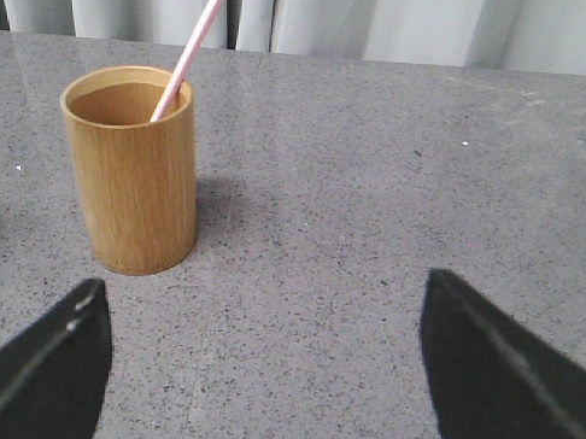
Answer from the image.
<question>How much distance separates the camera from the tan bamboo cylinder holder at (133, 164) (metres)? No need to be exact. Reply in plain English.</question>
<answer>From the lens, the tan bamboo cylinder holder at (133, 164) is about 0.36 metres away.</answer>
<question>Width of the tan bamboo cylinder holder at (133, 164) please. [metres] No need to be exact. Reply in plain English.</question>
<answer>The tan bamboo cylinder holder at (133, 164) is approximately 0.08 metres in width.</answer>
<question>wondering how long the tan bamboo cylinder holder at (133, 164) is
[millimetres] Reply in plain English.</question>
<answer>The longest measurement of the tan bamboo cylinder holder at (133, 164) is around 146 millimetres.</answer>
